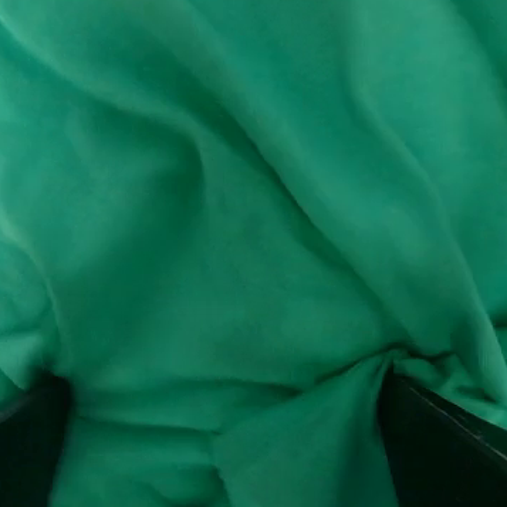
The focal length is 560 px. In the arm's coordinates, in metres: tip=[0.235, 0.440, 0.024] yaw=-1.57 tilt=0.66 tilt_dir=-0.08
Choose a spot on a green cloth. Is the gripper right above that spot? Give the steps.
Green cloth: pixel (233, 198)
Where the gripper would land: (219, 392)
Offset right in the picture: about 0.003 m
Offset up in the picture: about 0.051 m
Picture right, in the arm's axes = (cos(yaw), sin(yaw)) = (cos(-1.57), sin(-1.57)) = (0.001, -1.000)
Picture up, in the arm's axes = (-sin(yaw), cos(yaw)) = (1.000, 0.001)
Move = offset right * picture right + offset up * picture up = 0.003 * (0.001, -1.000) + 0.051 * (1.000, 0.001) = (0.051, -0.003) m
Target = tip + move = (0.235, 0.440) + (0.051, -0.003) = (0.286, 0.437) m
Length of the move = sqrt(0.051^2 + (-0.003)^2) = 0.051 m
Lined up (within 0.02 m)? 0.051 >= 0.02, so no
